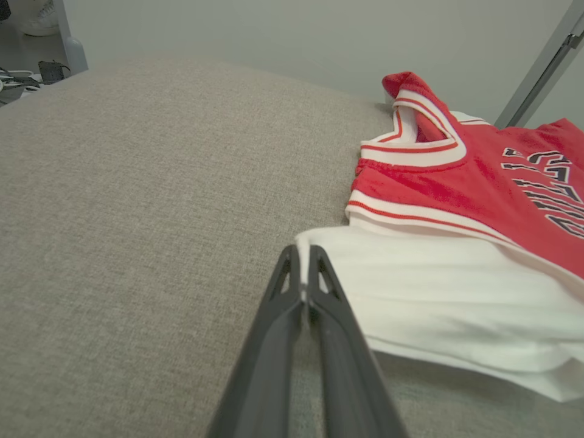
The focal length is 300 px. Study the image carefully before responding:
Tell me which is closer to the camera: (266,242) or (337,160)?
(266,242)

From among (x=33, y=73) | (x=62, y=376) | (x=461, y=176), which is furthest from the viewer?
(x=33, y=73)

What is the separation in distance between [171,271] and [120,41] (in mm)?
683

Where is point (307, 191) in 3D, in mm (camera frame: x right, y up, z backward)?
(10, 18, -200)

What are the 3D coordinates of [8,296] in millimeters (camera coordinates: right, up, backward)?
(-122, -33, -130)

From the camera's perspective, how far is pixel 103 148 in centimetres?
20.6

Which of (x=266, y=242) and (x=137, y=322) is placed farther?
(x=266, y=242)

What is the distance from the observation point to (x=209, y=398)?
0.383 feet

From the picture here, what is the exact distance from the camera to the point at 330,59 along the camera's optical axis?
558 mm

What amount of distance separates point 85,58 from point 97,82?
1.753 ft

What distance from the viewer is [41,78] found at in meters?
0.968

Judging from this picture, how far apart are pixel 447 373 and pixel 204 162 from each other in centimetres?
18.5

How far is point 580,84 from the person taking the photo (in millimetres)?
502

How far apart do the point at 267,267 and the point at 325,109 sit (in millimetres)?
211

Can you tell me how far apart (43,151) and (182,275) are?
0.141 metres

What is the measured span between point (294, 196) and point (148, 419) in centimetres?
13.3

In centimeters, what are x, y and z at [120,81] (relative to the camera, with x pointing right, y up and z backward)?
(-16.8, 13.4, -29.3)

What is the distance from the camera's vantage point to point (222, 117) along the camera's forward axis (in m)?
0.257

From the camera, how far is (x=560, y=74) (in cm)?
50.1

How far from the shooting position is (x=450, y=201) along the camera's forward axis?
0.196 m

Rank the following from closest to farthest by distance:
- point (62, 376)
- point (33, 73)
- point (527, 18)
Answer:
point (62, 376), point (527, 18), point (33, 73)

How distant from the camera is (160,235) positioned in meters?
0.162

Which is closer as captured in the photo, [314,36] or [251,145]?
[251,145]
